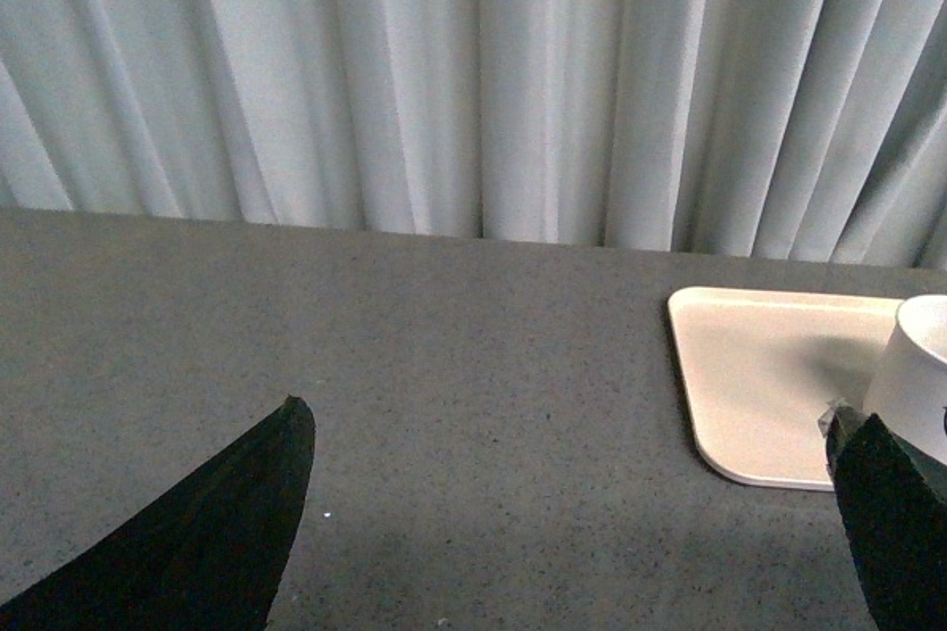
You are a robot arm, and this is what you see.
The lateral shift required before the jaws line up with the mug seen at (941, 391) is 9 inches right.
